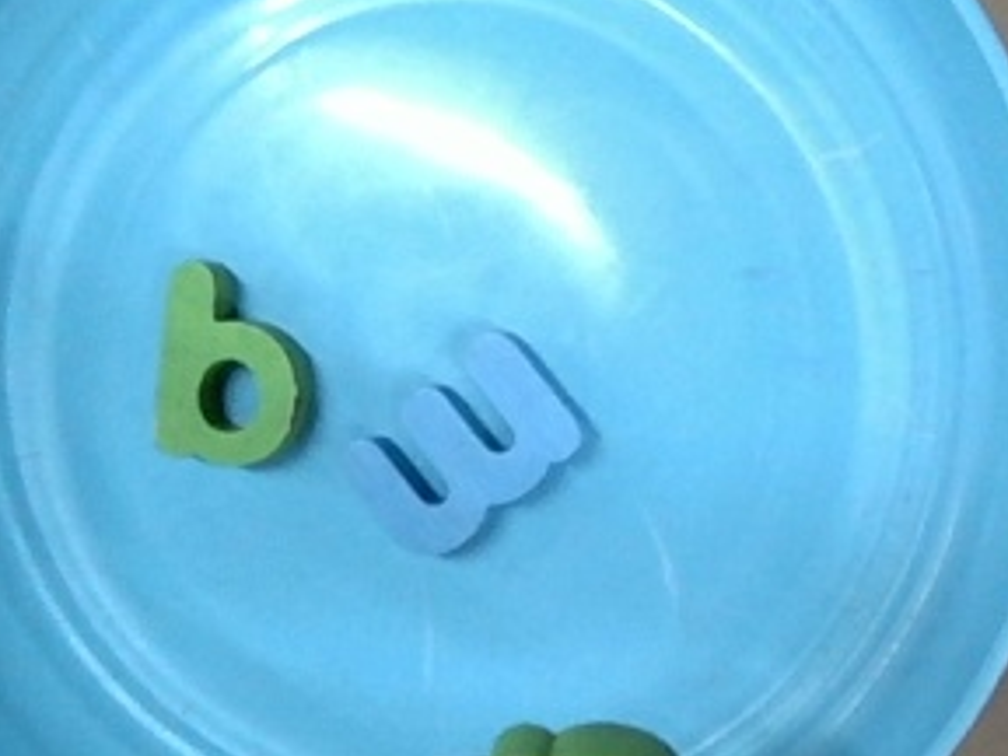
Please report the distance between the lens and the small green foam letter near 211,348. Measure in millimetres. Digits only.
222

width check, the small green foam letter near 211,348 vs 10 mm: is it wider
yep

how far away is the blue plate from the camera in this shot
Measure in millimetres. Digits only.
221

